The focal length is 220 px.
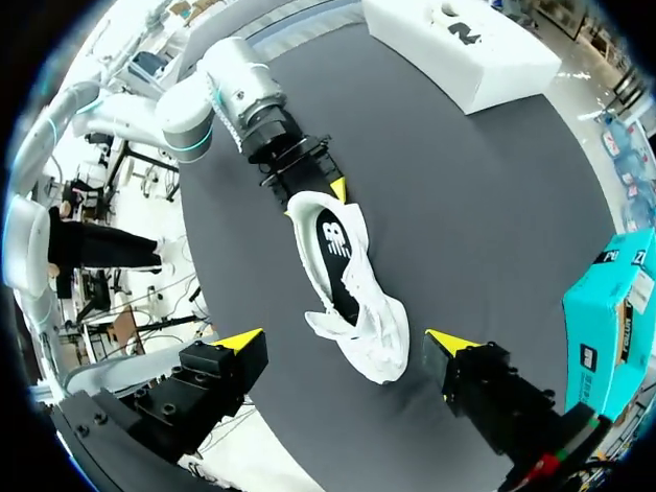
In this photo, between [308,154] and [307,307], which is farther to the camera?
[307,307]

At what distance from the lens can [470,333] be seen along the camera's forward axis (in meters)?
0.28

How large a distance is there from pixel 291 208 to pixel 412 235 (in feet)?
0.61

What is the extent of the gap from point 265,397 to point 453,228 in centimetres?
49.6

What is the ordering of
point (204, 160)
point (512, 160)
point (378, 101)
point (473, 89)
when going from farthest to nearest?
point (204, 160) → point (378, 101) → point (512, 160) → point (473, 89)

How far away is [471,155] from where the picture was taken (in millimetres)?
298

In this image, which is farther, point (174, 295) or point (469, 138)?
point (174, 295)

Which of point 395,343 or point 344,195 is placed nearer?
point 395,343

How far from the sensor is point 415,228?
1.056 ft

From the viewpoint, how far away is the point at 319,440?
1.104 feet

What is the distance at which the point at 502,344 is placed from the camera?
256mm

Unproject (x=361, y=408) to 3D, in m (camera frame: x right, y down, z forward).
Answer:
(0.056, 0.300, 0.319)

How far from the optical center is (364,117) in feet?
1.19

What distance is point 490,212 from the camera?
11.18 inches

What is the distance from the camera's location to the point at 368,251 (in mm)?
341

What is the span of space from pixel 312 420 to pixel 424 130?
1.982 feet

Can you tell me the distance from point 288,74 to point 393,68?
26.2 cm

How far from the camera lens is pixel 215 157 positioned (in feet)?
1.54

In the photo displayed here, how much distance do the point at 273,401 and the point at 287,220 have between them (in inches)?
14.92

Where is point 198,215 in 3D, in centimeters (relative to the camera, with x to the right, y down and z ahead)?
(-31.6, -7.6, 46.7)

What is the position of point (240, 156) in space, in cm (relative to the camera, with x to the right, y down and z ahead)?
(-20.0, -20.4, 44.1)

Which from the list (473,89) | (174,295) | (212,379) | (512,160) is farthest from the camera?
(174,295)

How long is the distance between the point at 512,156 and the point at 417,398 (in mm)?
477
